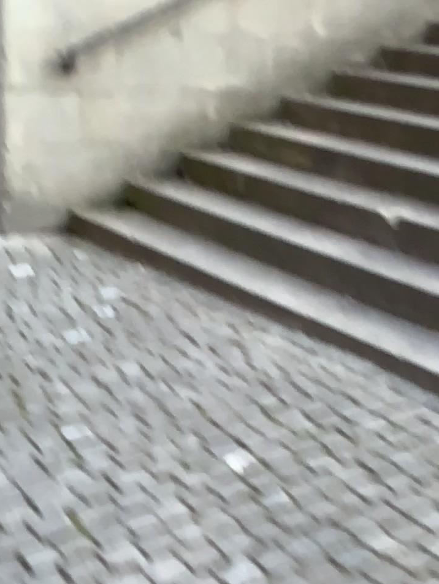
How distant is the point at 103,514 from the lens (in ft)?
8.42

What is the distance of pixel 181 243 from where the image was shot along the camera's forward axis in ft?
15.7

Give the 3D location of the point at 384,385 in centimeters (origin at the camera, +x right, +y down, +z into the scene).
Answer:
(59, 34, 347)

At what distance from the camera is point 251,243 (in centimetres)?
463

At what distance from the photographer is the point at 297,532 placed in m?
2.51

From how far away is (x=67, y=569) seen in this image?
2315 mm

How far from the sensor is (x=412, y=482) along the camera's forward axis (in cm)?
279

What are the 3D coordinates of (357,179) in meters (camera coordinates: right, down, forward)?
(0.71, -0.58, 5.03)

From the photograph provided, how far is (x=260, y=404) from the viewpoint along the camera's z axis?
3.31 meters

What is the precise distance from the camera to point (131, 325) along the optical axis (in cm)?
408

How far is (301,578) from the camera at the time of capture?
2306 millimetres
